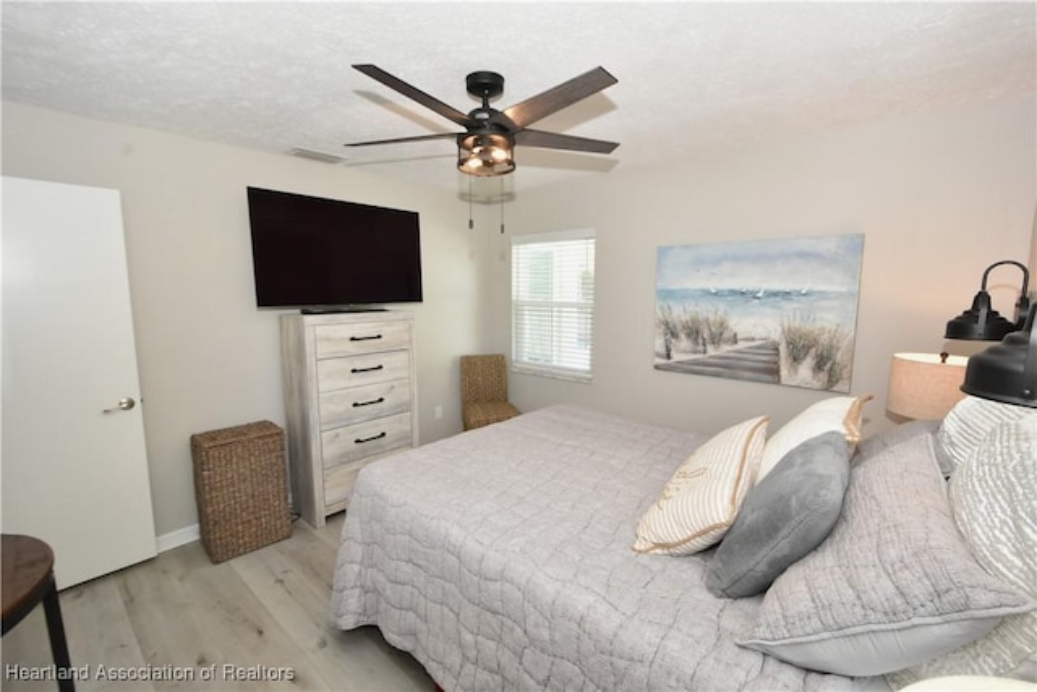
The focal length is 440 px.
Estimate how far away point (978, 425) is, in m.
1.34
